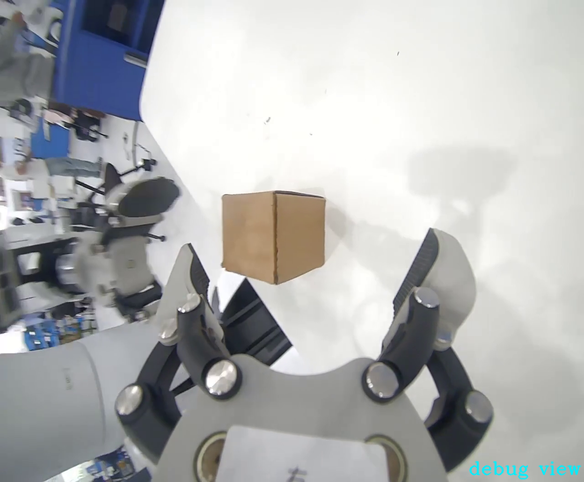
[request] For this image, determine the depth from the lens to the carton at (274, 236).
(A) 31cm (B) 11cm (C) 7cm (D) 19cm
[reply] D
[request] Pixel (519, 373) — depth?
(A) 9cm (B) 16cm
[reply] B
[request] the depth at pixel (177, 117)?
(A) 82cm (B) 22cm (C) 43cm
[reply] C
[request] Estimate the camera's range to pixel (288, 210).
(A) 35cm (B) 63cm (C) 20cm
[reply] C
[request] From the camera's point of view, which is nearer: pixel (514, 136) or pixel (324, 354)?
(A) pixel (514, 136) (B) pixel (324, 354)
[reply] A
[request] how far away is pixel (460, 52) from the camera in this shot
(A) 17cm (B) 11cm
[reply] A
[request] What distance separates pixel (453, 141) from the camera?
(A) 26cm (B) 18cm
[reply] B
